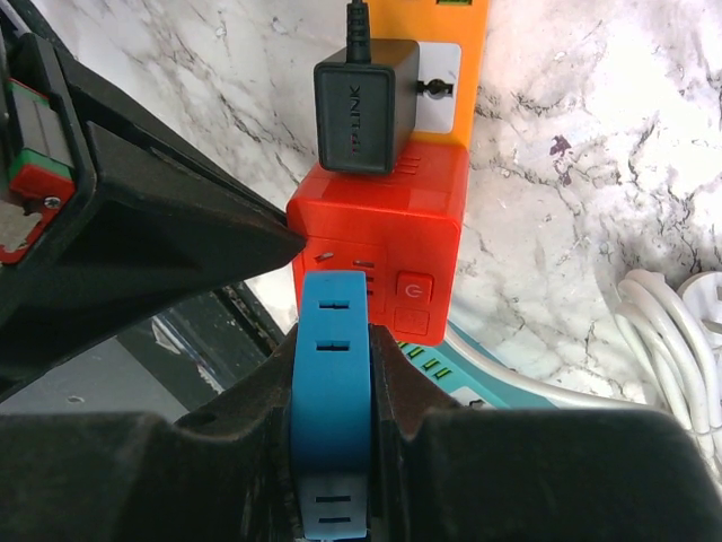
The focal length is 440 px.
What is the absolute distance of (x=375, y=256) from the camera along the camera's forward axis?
0.494 ft

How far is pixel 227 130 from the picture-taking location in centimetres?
24.1

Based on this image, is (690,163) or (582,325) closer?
(690,163)

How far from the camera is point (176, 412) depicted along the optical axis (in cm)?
42.1

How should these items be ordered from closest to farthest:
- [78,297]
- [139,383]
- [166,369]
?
[78,297]
[166,369]
[139,383]

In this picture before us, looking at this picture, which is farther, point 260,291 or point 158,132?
point 260,291

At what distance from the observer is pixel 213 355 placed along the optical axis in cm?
35.8

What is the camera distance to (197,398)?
0.40 m

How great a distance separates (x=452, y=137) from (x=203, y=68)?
0.14 metres

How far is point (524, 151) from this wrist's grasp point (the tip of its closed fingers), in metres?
0.13

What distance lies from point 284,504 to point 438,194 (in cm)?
10.6

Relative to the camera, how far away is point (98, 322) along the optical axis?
12.2 cm

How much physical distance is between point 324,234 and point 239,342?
220 millimetres

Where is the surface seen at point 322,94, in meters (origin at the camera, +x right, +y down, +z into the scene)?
(-0.013, -0.056, 0.136)

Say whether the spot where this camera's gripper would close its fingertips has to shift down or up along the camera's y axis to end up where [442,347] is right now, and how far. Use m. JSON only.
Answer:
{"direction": "down", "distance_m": 0.023}

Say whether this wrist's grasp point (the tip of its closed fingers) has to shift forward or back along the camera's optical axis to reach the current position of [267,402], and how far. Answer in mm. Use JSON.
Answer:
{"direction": "back", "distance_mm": 68}

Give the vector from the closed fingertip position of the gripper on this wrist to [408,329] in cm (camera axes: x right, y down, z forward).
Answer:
(2.3, 0.1, 1.8)

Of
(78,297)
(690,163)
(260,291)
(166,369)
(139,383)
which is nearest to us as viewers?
(78,297)

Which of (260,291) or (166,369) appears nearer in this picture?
(260,291)

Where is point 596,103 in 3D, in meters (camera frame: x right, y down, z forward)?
(0.101, -0.074, 0.190)

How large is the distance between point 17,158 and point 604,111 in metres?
0.21

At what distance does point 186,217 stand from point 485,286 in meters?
0.19

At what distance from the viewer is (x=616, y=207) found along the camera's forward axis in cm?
21.3

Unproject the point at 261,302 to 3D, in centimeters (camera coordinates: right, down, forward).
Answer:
(-7.3, 2.0, 31.4)

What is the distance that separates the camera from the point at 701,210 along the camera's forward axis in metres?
0.20

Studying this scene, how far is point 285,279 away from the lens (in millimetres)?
293

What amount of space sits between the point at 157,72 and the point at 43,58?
15.4cm
